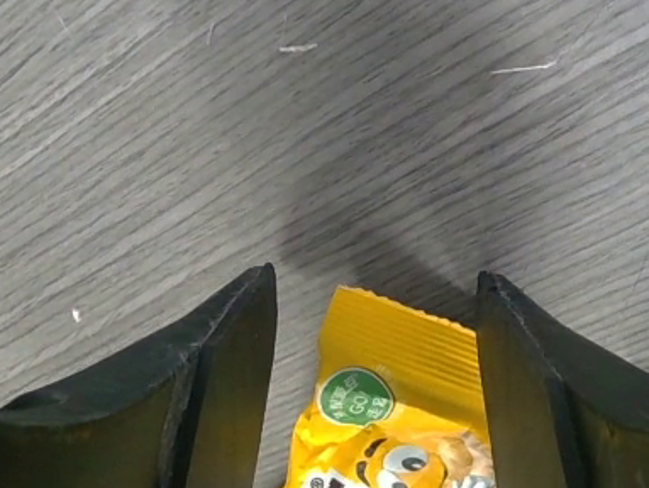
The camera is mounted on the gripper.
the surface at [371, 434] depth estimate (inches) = 5.8
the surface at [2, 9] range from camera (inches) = 6.0
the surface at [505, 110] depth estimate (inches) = 5.2
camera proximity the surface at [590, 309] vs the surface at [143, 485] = surface at [143, 485]
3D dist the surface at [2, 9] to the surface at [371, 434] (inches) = 4.9
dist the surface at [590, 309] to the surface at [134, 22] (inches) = 4.7
